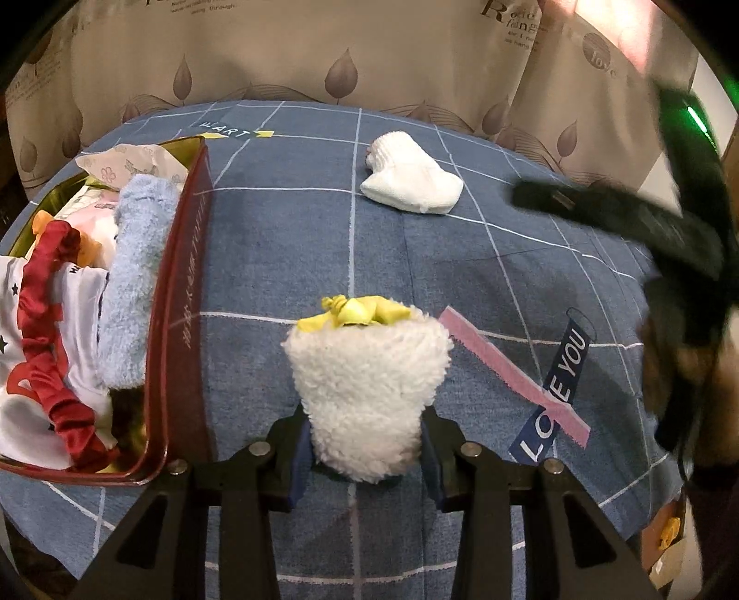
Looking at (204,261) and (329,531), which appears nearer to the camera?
(329,531)

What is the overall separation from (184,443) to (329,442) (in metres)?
0.05

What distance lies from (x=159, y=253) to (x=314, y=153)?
0.21 m

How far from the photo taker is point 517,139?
396 mm

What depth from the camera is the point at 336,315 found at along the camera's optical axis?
0.343ft

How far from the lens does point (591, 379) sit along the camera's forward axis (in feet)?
0.53

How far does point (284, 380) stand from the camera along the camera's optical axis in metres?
0.13

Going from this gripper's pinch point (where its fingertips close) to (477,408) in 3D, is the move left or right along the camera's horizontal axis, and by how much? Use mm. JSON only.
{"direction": "right", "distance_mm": 59}

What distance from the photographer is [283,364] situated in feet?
0.42

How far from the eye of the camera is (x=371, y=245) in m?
0.18

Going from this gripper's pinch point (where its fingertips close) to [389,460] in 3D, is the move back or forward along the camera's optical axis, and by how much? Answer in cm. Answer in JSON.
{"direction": "back", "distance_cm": 3.9}

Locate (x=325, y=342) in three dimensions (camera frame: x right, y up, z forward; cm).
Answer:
(-1.2, -0.8, 9.0)

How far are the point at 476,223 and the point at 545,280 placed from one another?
0.08 metres

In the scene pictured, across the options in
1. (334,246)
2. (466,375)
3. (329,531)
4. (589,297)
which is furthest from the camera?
(589,297)

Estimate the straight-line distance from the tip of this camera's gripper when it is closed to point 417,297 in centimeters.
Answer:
6.8

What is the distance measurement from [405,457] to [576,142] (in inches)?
25.47

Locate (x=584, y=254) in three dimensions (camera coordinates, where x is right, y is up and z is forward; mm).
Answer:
(270, 79, 263)

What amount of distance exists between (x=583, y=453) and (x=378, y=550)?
0.462ft

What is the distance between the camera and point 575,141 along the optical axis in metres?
0.37

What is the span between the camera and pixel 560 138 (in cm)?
37.3

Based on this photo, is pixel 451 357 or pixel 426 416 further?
pixel 451 357

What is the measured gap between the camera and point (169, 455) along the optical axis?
64 millimetres

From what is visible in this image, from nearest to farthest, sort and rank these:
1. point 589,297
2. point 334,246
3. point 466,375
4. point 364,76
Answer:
point 466,375, point 334,246, point 589,297, point 364,76

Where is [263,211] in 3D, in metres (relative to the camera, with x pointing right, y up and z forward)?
(-0.074, 0.080, 0.190)

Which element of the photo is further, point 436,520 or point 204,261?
point 204,261

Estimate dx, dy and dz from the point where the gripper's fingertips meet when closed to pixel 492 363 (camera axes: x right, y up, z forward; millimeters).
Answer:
(74, 9, 20)

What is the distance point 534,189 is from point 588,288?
18.4 centimetres
